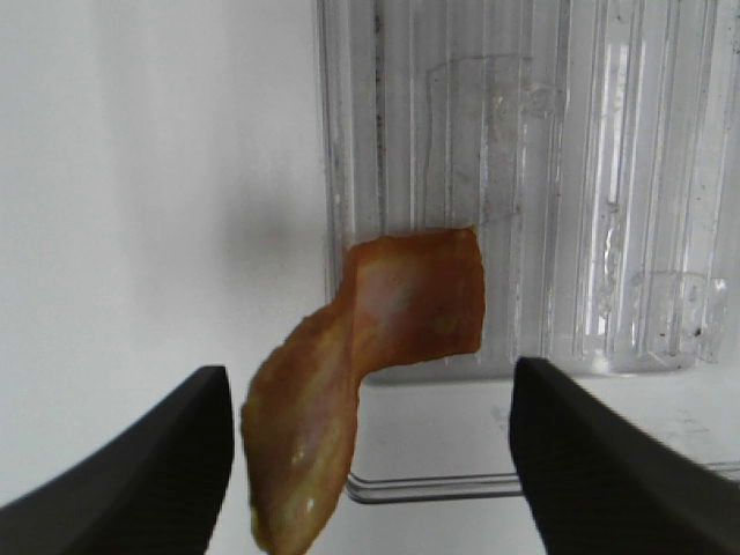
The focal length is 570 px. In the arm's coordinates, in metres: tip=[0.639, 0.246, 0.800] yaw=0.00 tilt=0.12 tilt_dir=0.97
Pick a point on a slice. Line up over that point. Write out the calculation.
Slice: at (407, 305)
Going straight down, the gripper lands at: (360, 361)
Offset right in the image ≈ 0.018 m
Offset up in the image ≈ -0.001 m
Image right, in the arm's axes = (cos(yaw), sin(yaw)) = (cos(0.00), sin(0.00)) = (1.000, 0.000)
Image up, in the arm's axes = (-sin(yaw), cos(yaw)) = (0.000, 1.000)
Move = offset right * image right + offset up * image up = 0.018 * (1.000, 0.000) + (-0.001) * (0.000, 1.000) = (0.018, -0.001) m
Target = tip + move = (0.639, 0.246) + (0.018, -0.001) = (0.657, 0.245) m
Distance to move = sqrt(0.018^2 + (-0.001)^2) = 0.018 m
Already lined up (within 0.02 m)? 0.018 < 0.02, so yes
